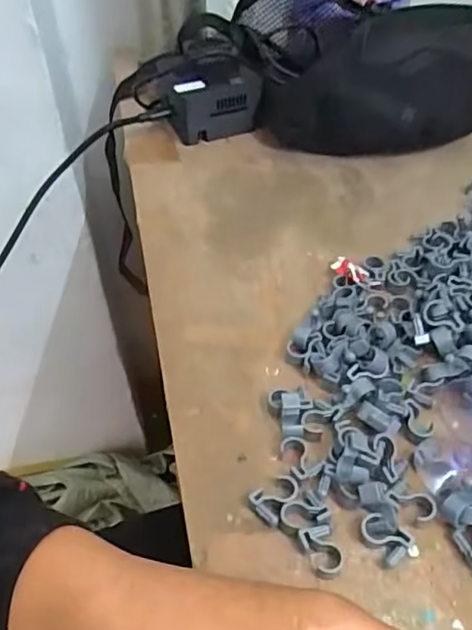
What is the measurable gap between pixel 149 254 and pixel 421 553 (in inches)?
10.69

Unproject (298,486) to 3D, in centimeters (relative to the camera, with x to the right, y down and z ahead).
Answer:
(3.3, 8.9, 30.0)

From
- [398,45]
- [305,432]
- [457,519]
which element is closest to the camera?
[457,519]

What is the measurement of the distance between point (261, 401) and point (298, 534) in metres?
0.086

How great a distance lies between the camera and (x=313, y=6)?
1.905ft

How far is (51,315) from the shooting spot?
77.4 cm

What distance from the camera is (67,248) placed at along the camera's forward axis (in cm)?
69.2

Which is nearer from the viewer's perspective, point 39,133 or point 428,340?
point 428,340

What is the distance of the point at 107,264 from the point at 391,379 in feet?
1.938

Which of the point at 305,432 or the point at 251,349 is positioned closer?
the point at 305,432

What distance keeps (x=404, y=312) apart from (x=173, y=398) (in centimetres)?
15.9

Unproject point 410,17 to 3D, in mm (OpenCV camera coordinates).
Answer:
(152, -257, 546)

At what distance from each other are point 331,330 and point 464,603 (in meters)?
0.173

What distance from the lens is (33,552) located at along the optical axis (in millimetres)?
210

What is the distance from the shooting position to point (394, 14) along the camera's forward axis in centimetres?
54.6

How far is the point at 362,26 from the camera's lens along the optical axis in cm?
53.7

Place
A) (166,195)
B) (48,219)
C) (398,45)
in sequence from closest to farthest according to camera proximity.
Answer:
(166,195) < (398,45) < (48,219)

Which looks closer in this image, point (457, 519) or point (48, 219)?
point (457, 519)

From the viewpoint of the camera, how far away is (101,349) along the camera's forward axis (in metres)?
0.821

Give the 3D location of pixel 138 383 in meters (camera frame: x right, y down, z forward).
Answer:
(-0.168, 0.119, 1.014)

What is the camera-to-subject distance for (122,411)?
2.958 feet

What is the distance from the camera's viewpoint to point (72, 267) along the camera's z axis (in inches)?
28.62

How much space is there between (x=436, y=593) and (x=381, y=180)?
13.90 inches
